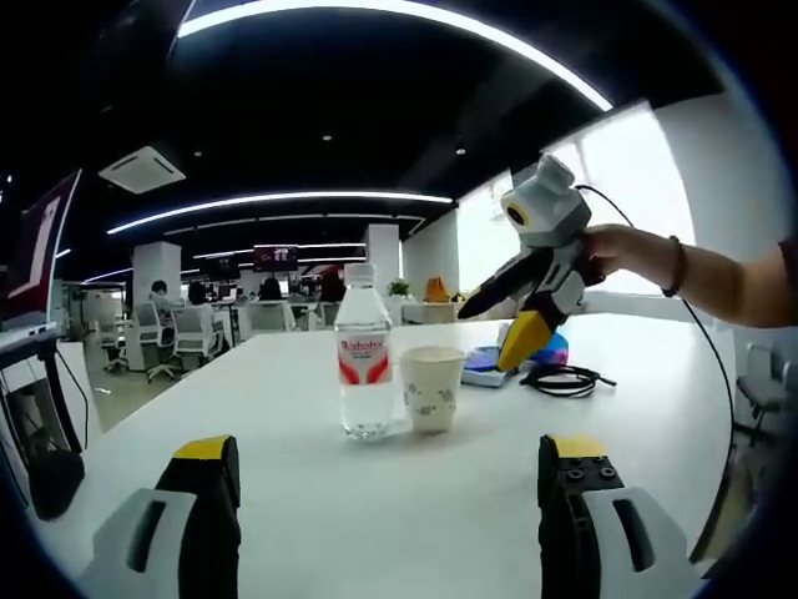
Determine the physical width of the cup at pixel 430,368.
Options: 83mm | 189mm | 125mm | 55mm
55mm
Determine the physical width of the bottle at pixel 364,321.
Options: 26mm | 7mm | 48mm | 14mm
48mm
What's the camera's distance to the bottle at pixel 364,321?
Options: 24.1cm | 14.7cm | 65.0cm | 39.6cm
24.1cm
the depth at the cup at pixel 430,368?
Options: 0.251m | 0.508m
0.251m
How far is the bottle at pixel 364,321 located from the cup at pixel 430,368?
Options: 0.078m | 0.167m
0.078m
